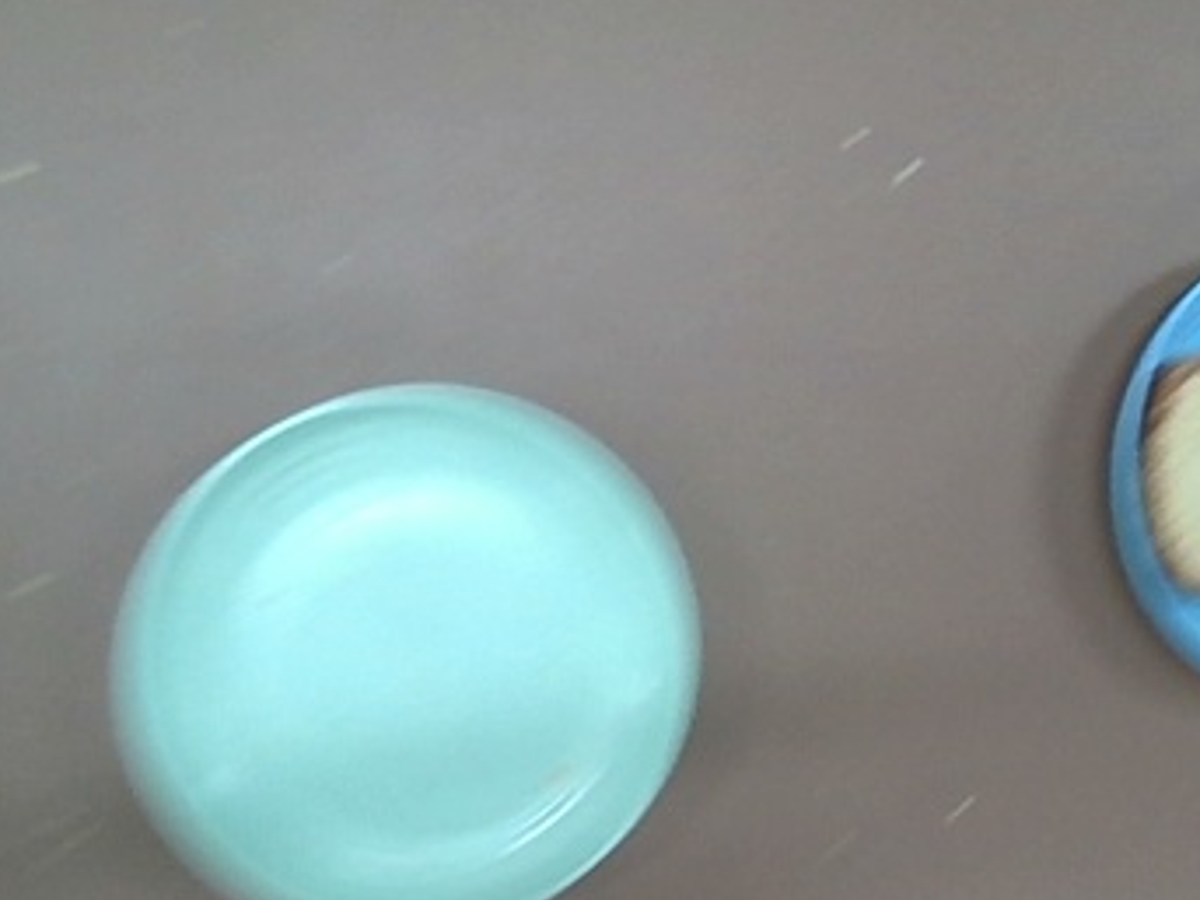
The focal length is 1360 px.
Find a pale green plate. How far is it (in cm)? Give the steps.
Location: (407, 635)
Edge pixels: (199, 871), (615, 455)
Size in pixels = sqrt((615 - 199)^2 + (871 - 455)^2) = 588 px
Real size: about 21.8 cm
Distance from the camera = focal length * real size / size in pixels = 1360 * 21.8 / 588 = 50.4 cm
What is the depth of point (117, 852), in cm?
49.4
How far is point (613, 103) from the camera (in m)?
0.513
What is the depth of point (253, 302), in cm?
48.8
